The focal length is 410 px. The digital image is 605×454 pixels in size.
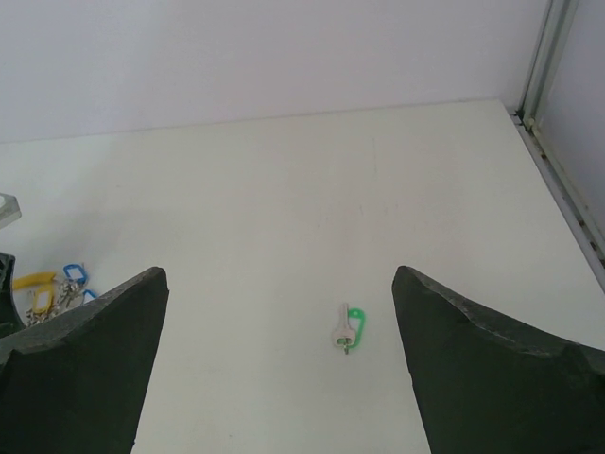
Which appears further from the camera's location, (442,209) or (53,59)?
(53,59)

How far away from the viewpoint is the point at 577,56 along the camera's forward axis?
57.7cm

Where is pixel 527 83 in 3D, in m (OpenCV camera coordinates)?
(0.372, -0.237, 0.685)

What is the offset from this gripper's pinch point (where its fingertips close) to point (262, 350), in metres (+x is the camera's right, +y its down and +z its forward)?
(-0.035, 0.114, 0.283)

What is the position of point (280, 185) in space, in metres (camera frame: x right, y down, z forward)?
(-0.035, -0.063, 0.620)

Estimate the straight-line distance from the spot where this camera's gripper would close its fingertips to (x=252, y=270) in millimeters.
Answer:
368

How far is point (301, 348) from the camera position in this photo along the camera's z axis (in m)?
0.428

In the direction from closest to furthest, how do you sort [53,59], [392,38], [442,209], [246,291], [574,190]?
[246,291] → [442,209] → [574,190] → [392,38] → [53,59]

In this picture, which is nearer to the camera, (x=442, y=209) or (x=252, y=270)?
(x=252, y=270)

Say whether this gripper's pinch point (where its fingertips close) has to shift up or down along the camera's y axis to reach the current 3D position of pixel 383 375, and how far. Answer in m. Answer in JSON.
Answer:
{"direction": "down", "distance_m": 0.128}

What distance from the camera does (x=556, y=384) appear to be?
0.063 metres

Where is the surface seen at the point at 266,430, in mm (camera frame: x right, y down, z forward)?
(-34, 189, 374)

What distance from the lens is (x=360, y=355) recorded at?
0.416 meters

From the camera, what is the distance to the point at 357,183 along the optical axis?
0.603 m

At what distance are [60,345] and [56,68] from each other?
81.8 centimetres

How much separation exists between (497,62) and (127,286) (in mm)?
721

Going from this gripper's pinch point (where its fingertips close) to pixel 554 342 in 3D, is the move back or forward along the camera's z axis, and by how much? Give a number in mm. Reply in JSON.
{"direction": "back", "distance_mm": 65}

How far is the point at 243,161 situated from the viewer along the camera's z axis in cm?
67.8

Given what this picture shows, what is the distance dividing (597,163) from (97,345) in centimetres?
63.3

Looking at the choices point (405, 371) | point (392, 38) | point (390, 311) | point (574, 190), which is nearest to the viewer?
point (405, 371)

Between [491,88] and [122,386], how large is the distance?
750 millimetres

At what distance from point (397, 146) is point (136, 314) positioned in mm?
593

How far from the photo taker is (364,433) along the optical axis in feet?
1.194

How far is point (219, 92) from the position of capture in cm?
73.3

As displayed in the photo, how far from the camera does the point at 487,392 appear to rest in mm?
83

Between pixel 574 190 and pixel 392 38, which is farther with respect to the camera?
pixel 392 38

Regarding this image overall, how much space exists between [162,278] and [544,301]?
0.425m
